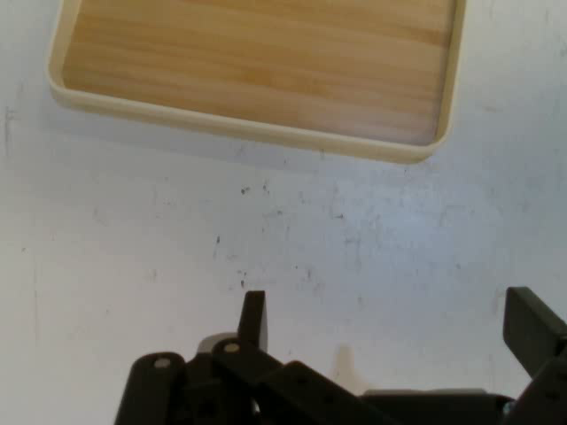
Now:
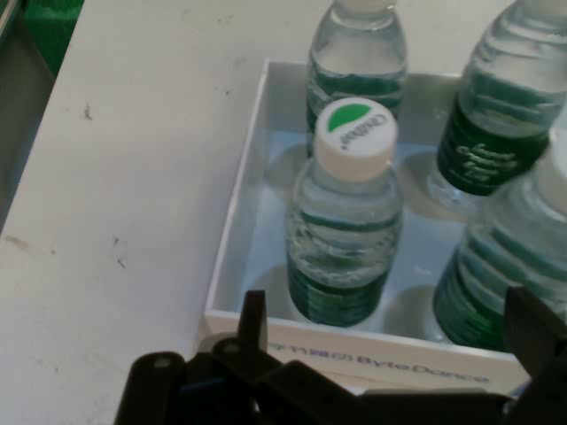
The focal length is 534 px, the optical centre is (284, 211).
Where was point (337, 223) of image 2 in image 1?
out of view
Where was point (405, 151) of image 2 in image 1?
out of view
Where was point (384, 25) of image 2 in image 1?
out of view
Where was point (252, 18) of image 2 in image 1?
out of view
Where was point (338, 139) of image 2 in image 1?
out of view
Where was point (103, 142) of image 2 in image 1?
out of view
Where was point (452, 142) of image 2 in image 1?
out of view
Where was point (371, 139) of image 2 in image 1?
out of view
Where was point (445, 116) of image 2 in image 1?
out of view
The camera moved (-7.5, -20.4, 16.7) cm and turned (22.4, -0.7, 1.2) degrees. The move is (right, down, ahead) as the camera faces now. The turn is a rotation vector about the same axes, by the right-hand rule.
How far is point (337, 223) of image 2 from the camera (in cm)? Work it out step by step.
Same point in image 1: out of view, so can't triangulate
Estimated depth ~ 24.3 cm
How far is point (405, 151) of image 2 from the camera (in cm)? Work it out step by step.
Same point in image 1: out of view, so can't triangulate
Estimated depth ~ 43.9 cm
